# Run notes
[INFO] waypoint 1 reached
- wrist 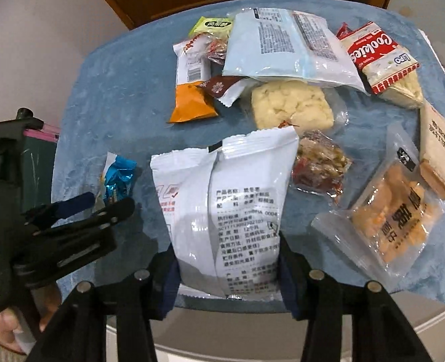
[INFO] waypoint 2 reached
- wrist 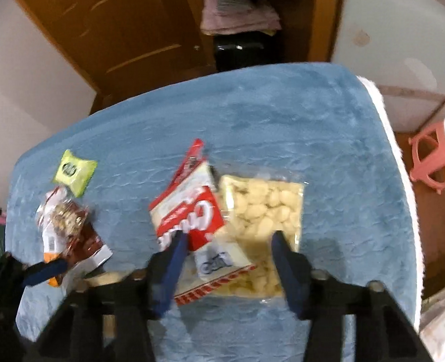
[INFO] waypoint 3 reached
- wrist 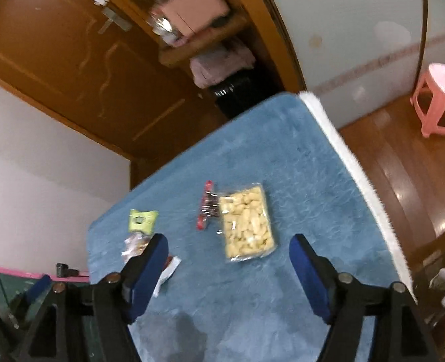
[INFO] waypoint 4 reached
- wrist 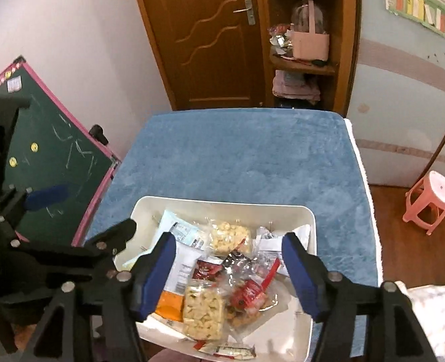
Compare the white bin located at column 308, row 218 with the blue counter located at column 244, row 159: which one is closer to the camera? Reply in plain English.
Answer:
The white bin sits closer.
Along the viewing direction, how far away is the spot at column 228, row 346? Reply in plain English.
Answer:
Roughly 22.0 centimeters from the viewpoint.
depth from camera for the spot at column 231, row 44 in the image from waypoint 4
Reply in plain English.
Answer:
123.7 centimeters, roughly.
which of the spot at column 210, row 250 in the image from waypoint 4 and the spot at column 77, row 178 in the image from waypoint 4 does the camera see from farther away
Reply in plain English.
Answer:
the spot at column 77, row 178 in the image from waypoint 4
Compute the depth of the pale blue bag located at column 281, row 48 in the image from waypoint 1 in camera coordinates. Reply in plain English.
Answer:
Looks like 15.0 centimeters.
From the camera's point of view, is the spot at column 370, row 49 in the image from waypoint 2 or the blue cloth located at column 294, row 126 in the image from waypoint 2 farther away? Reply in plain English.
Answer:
The spot at column 370, row 49 in the image from waypoint 2 is more distant.
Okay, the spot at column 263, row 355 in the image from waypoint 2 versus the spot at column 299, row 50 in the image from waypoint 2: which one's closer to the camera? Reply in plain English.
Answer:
I'd say the spot at column 263, row 355 in the image from waypoint 2.
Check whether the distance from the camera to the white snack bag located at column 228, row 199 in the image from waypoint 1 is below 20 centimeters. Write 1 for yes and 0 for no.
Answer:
1
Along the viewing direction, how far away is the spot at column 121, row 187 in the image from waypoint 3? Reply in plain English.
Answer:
Its depth is about 144.3 centimeters.
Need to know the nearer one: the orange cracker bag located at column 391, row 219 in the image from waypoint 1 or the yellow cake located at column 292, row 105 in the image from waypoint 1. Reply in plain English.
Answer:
It looks like the orange cracker bag is nearer.
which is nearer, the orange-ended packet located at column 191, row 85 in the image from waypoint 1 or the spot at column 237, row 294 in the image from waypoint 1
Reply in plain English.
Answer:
That would be the spot at column 237, row 294 in the image from waypoint 1.
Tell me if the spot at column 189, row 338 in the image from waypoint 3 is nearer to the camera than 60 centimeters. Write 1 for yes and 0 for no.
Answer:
1
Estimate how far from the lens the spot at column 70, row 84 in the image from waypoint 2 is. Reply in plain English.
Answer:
That's 95.4 centimeters.
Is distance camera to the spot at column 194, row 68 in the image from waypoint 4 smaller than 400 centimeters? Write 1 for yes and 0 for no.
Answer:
1
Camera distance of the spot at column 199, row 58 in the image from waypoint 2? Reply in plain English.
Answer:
I'd say 113.2 centimeters.
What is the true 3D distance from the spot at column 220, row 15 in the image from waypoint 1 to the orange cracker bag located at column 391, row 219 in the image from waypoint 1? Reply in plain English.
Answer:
Best guess: 33.4 centimeters.
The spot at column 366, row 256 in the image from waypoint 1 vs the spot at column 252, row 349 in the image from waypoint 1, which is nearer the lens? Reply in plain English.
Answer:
The spot at column 366, row 256 in the image from waypoint 1 is closest.
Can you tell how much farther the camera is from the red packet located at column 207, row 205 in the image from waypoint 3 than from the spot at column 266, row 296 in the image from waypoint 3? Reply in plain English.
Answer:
My estimate is 7.7 centimeters.
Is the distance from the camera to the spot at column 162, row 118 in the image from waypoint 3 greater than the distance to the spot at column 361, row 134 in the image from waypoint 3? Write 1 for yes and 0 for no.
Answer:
1
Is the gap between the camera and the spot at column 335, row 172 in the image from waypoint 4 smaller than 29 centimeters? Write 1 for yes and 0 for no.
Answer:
0
